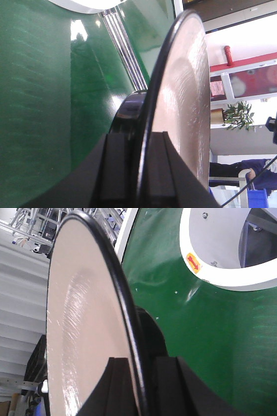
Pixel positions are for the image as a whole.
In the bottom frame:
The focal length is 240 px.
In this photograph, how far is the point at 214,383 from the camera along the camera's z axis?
1.539ft

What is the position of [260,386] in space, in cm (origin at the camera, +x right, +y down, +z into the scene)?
(19.6, 11.9, 39.3)

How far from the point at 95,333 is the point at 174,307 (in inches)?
18.77

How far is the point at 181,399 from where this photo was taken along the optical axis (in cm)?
8.7

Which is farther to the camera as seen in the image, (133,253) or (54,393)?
(133,253)

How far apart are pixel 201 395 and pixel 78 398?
16.2 centimetres

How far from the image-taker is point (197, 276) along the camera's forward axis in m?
0.606

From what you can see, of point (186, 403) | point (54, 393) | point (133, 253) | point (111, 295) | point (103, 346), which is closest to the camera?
point (186, 403)

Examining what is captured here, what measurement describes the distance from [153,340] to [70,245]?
9.8cm

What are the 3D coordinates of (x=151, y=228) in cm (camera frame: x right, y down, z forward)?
(4.8, -30.8, 90.0)

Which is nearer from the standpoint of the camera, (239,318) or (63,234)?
(63,234)

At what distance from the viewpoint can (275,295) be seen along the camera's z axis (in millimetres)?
413

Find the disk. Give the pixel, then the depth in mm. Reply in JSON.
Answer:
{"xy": [80, 337], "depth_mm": 221}

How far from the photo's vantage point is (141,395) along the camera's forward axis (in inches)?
3.45

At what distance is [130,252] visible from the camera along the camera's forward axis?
0.979 meters

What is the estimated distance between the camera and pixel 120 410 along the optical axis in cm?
8.1

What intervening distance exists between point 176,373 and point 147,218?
3.039 ft

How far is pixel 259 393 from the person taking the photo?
391 mm
